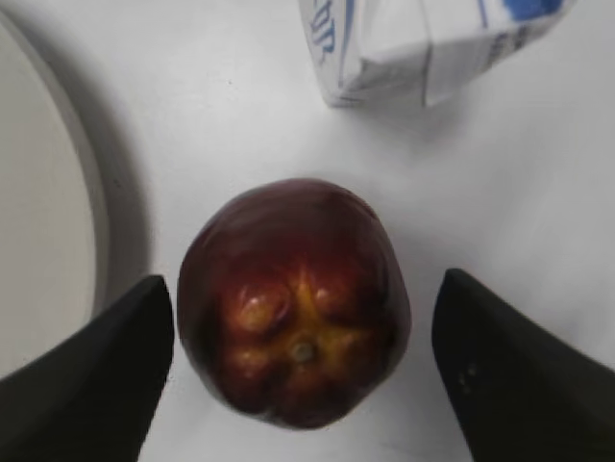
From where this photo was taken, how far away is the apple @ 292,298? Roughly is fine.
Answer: 91 millimeters or so.
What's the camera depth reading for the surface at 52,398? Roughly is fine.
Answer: Maybe 70 millimeters.
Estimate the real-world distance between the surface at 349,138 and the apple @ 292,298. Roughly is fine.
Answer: The distance is about 63 millimeters.
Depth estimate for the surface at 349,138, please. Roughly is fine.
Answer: 139 millimeters or so.
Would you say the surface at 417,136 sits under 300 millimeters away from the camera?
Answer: Yep.
